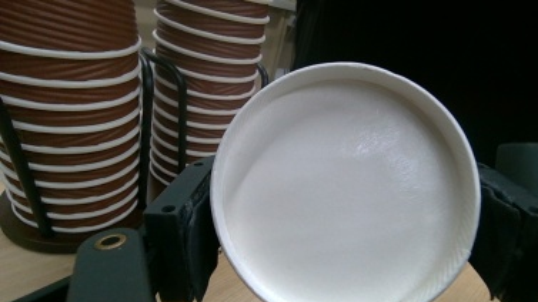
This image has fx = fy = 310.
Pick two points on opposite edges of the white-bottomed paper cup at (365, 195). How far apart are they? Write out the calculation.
True size ≈ 6.8 cm
Opposite edges: (211, 195), (480, 195)
Size in pixels = 480 − 211 = 269 px
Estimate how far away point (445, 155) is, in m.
0.086
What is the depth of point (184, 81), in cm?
23.4
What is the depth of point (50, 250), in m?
0.218
